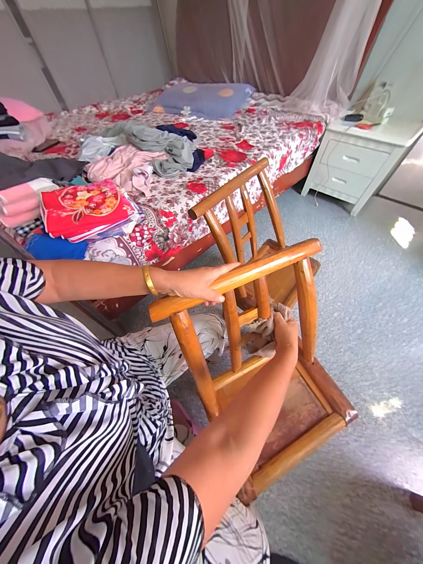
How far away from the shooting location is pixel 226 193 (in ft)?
1.772

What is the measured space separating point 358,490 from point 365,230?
137.5 cm

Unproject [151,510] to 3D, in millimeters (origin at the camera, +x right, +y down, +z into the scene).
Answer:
(-51, 192, 152)

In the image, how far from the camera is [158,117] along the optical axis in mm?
1346

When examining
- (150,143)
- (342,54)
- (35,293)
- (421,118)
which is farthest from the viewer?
(421,118)

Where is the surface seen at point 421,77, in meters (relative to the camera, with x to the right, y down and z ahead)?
(1.148, -1.116, 0.984)

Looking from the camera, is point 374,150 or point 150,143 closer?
point 150,143

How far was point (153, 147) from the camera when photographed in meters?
0.805

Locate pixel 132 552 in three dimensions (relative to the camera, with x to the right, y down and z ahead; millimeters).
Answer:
(-56, 192, 128)

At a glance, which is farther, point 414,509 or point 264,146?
point 264,146

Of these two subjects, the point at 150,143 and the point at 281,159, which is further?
the point at 281,159

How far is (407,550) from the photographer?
532mm

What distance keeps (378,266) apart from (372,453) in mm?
938

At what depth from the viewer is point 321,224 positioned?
1287mm

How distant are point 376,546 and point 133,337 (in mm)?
955

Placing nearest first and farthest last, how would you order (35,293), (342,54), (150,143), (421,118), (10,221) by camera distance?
(35,293) < (10,221) < (150,143) < (342,54) < (421,118)

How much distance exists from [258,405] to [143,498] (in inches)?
6.79

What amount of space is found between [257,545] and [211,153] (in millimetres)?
1352

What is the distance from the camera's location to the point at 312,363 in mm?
541

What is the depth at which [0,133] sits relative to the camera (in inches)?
34.29

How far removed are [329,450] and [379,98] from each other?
1811 millimetres

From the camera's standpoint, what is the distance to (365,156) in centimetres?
110.5

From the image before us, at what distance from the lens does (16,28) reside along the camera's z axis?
1239 millimetres
